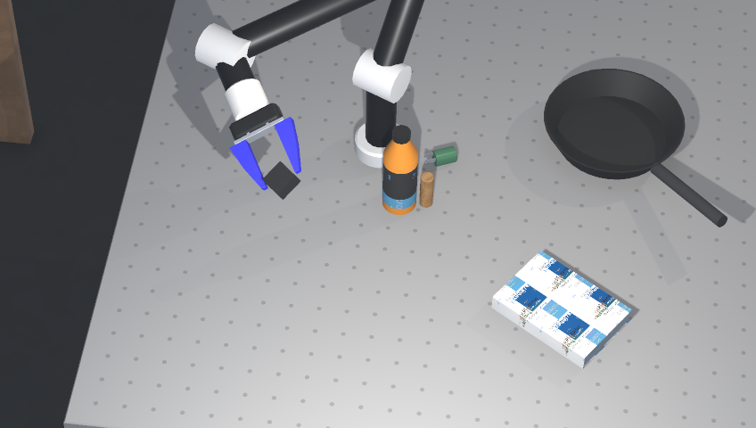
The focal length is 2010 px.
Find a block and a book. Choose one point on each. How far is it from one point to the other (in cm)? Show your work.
Block: pixel (281, 180), depth ≈ 309.1 cm
Book: pixel (562, 308), depth ≈ 317.9 cm
Gap in the image plane ≈ 48.3 cm
Depth gap = 317.9 - 309.1 = 8.8 cm
Straight-line distance = √(gap in the image plane² + depth gap²) = √(48.3² + 8.8²) = 49.1 cm
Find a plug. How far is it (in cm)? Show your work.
Pixel: (442, 156)
Opposite edges: (426, 160), (456, 153)
Size in the image = √((456 - 426)² + (160 - 153)²) = 31 px
Physical size ≈ 5.1 cm
Depth = focal length · physical size / size in the image = 2010 · 5.1 / 31 = 330.7 cm
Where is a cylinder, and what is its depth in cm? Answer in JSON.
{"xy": [426, 189], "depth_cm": 330.9}
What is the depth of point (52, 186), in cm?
454.1
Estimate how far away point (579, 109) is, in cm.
348.9
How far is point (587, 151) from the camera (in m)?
3.427
